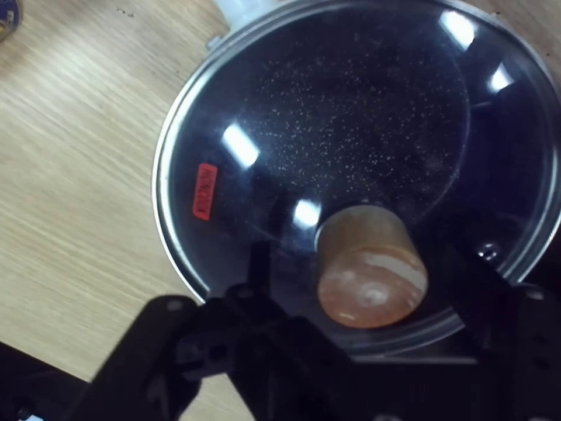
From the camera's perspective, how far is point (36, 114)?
0.25 m

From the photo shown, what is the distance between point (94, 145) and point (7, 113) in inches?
2.00

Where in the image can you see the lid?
(353,129)

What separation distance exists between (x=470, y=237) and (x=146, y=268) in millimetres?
221

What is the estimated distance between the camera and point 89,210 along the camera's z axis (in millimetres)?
287

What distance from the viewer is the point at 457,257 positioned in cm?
15.7

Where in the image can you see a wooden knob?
[369, 269]

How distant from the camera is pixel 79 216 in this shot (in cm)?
28.9

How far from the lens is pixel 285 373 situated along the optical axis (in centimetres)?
8.9

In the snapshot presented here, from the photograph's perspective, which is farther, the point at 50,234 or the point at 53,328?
the point at 53,328

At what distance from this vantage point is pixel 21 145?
263mm

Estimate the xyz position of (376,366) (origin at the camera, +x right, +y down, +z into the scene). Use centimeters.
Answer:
(2.0, 3.3, 9.0)

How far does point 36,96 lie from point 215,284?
159 mm

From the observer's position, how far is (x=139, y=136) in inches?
10.20

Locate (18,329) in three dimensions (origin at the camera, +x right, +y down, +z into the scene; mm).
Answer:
(-210, 96, 347)

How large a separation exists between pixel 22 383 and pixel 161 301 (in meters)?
1.74

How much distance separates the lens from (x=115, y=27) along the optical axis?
0.23 m

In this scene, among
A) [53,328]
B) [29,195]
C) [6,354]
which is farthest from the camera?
[6,354]

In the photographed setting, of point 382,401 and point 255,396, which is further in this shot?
point 255,396
